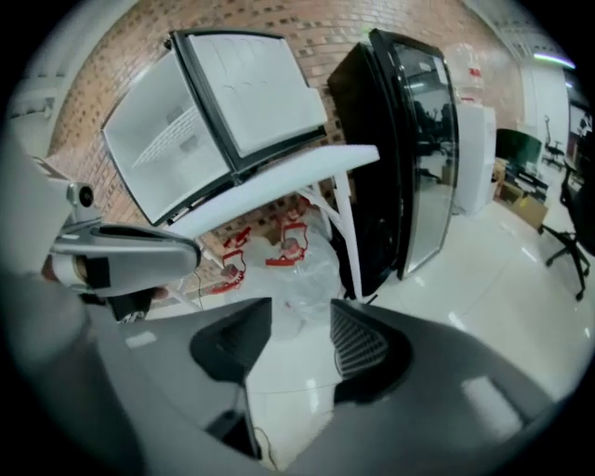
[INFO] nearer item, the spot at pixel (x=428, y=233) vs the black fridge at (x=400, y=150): The black fridge at (x=400, y=150).
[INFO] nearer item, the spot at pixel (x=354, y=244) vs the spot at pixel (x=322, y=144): The spot at pixel (x=354, y=244).
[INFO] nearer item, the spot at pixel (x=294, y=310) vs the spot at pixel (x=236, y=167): The spot at pixel (x=236, y=167).
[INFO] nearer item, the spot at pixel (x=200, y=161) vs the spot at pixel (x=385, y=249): The spot at pixel (x=200, y=161).
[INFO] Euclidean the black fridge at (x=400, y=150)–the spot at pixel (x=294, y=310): 80.1cm.
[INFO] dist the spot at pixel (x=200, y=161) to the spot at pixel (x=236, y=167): 33.9cm.
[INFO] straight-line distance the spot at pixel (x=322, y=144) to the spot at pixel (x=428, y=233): 70.9cm.
